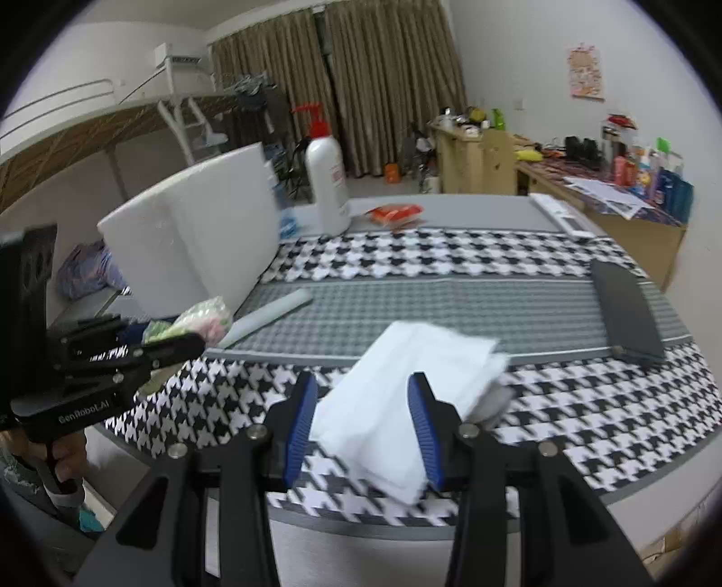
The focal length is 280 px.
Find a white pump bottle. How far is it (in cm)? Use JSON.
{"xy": [326, 181], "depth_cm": 34.5}
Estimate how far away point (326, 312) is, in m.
0.27
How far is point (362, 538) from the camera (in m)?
0.11
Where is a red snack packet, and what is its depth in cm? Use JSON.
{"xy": [397, 213], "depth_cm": 37.9}
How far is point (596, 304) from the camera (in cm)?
21.7
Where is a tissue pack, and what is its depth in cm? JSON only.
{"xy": [203, 316], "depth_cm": 16.5}
